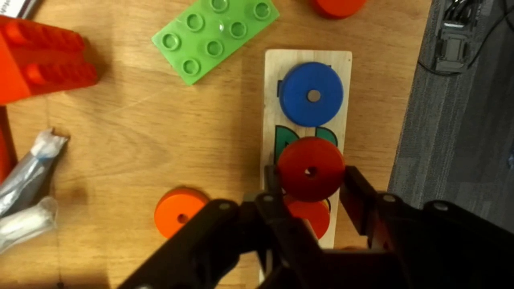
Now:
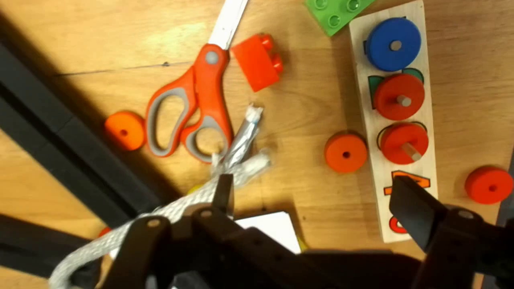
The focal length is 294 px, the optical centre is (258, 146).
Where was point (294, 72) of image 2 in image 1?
[120, 96]
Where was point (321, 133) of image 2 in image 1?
[151, 184]
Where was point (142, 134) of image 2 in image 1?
out of view
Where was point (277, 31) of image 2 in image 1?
[99, 34]
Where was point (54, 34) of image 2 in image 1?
out of view
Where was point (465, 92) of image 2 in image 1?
hidden
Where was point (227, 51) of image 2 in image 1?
hidden
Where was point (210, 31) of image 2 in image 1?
out of view
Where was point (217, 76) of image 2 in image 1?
out of view
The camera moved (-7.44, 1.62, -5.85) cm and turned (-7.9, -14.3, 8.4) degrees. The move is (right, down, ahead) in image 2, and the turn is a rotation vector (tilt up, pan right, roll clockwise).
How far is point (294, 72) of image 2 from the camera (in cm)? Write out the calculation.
Same point in image 1: (120, 96)
Lens distortion: small
With the camera's turn undone = (120, 96) rotated by (7.9, 14.3, -8.4) degrees = (191, 74)
Shift in x = 191 − 294 = -103 px
Pixels from centre = 191 − 258 = -67 px
Depth = (focal length × move right − pixels from centre × move ahead) / shift = (294 × (-7.44) − (-67) × (-5.85)) / (-103) = (-2187.36 − 391.95) / (-103) = -2579.31 / (-103) = 25.0 cm
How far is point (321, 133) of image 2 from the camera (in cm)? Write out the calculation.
Same point in image 1: (151, 184)
Lens distortion: small
With the camera's turn undone = (151, 184) rotated by (7.9, 14.3, -8.4) degrees = (232, 151)
Shift in x = 232 − 321 = -89 px
Pixels from centre = 232 − 258 = -26 px
Depth = (focal length × move right − pixels from centre × move ahead) / shift = (294 × (-7.44) − (-26) × (-5.85)) / (-89) = (-2187.36 − 152.1) / (-89) = -2339.46 / (-89) = 26.3 cm
